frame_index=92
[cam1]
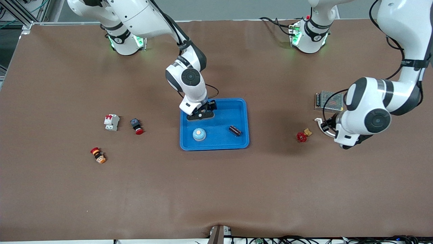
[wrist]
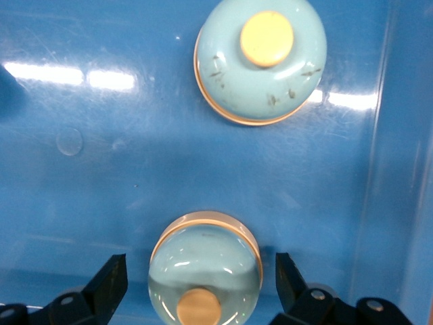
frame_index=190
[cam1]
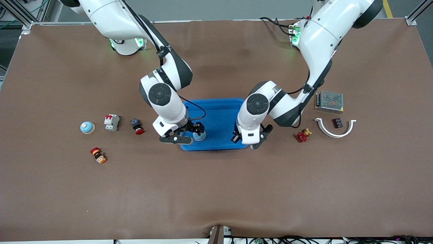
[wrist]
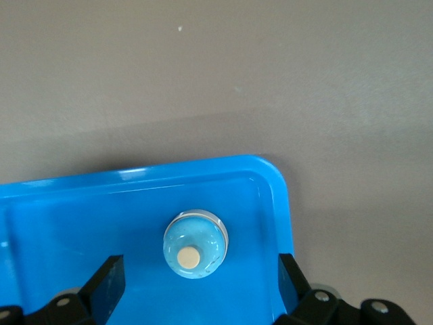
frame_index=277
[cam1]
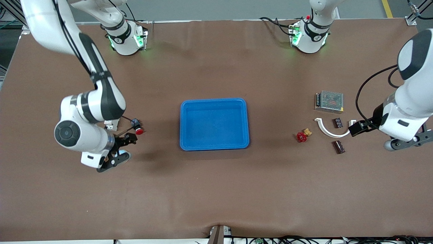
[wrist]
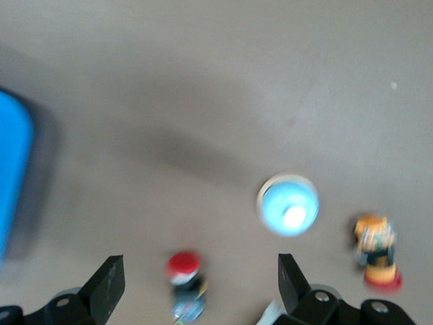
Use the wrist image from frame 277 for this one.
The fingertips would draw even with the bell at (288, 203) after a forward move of 10.0 centimetres.
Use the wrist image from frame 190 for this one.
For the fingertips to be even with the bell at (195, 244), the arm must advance 6.7 centimetres.
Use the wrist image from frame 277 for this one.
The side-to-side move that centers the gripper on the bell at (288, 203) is 8.2 centimetres to the right.
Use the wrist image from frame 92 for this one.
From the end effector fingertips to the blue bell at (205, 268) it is 4.6 centimetres.
